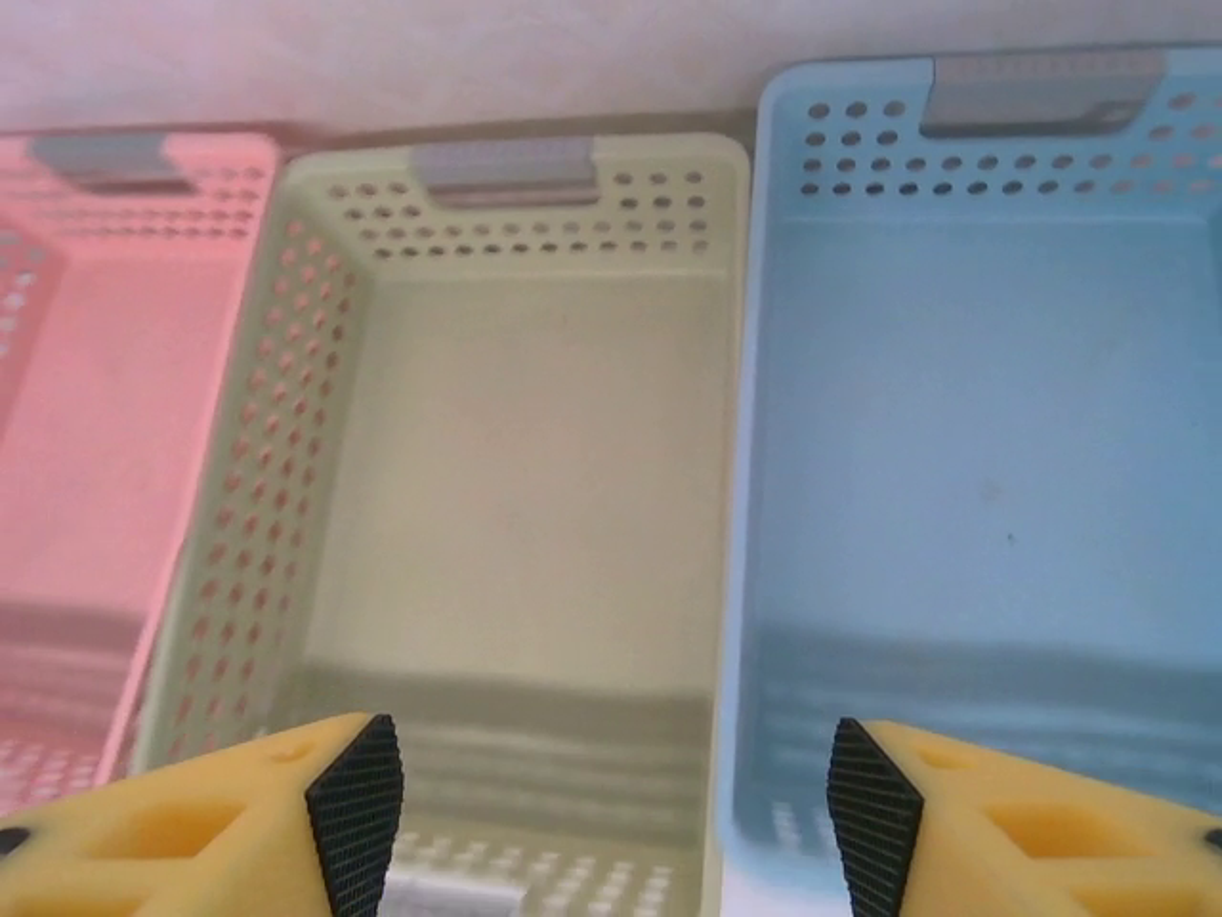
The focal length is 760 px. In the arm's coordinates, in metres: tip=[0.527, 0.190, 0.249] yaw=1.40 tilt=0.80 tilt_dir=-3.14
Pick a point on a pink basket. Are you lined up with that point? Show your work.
Pink basket: pixel (128, 230)
Spot straight below the gripper: (699, 733)
Offset right in the image ≈ -0.307 m
Offset up in the image ≈ 0.258 m
Image right, in the arm's axes = (cos(yaw), sin(yaw)) = (cos(1.40), sin(1.40)) = (0.170, 0.985)
Image up, in the arm's axes = (-sin(yaw), cos(yaw)) = (-0.985, 0.170)
Move = offset right * image right + offset up * image up = -0.307 * (0.170, 0.985) + 0.258 * (-0.985, 0.170) = (-0.306, -0.259) m
Target = tip + move = (0.527, 0.190) + (-0.306, -0.259) = (0.221, -0.069) m
Distance to move = sqrt((-0.306)^2 + (-0.259)^2) = 0.401 m
Lined up (within 0.02 m)? 0.401 >= 0.02, so no
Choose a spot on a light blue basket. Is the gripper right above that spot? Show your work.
Light blue basket: pixel (978, 545)
Spot straight below the gripper: (699, 733)
Offset right in the image ≈ 0.113 m
Offset up in the image ≈ 0.073 m
Image right, in the arm's axes = (cos(yaw), sin(yaw)) = (cos(1.40), sin(1.40)) = (0.170, 0.985)
Image up, in the arm's axes = (-sin(yaw), cos(yaw)) = (-0.985, 0.170)
Move = offset right * image right + offset up * image up = 0.113 * (0.170, 0.985) + 0.073 * (-0.985, 0.170) = (-0.053, 0.124) m
Target = tip + move = (0.527, 0.190) + (-0.053, 0.124) = (0.474, 0.314) m
Distance to move = sqrt((-0.053)^2 + 0.124^2) = 0.135 m
Lined up (within 0.02 m)? 0.135 >= 0.02, so no
